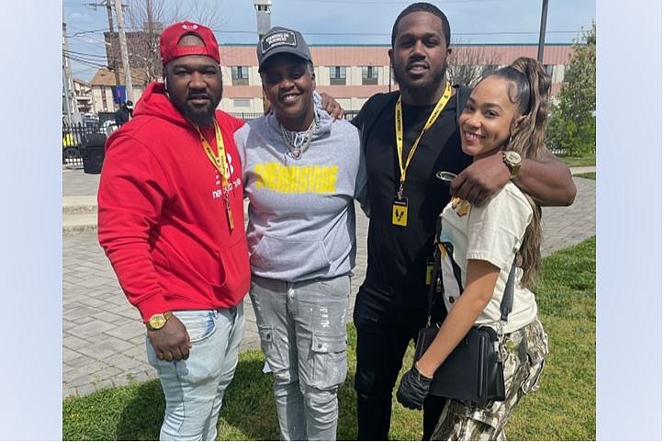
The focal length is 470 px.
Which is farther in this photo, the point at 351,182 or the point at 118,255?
the point at 351,182

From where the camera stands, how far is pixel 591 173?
1483 cm

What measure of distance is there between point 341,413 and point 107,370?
2.06 m

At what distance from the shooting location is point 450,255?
6.22ft

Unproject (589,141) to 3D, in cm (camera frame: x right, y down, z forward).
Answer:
(1131, -351, 2061)

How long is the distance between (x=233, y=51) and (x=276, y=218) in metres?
34.3

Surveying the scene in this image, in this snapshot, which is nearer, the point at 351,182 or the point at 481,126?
the point at 481,126

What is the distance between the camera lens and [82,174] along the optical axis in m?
14.0

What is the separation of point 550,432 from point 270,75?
9.73ft

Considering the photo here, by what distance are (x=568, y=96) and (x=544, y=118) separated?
869 inches

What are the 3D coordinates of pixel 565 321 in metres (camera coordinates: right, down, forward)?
(2.43, 1.04, 4.88)

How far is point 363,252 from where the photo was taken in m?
7.63

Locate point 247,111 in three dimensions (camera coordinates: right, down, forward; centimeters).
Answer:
(-737, -953, 4084)

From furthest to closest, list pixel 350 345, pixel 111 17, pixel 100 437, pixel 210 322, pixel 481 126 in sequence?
pixel 111 17 > pixel 350 345 > pixel 100 437 > pixel 210 322 > pixel 481 126

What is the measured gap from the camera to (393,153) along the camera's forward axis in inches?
92.2

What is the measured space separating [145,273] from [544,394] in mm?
3191

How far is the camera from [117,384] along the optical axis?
12.4 feet

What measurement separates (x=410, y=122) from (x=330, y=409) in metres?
1.52

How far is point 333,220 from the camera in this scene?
2340mm

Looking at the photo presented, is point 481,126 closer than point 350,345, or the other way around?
point 481,126

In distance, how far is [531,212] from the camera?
66.2 inches

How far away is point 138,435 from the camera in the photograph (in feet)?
10.4

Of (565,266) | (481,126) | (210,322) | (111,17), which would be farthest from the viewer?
(111,17)
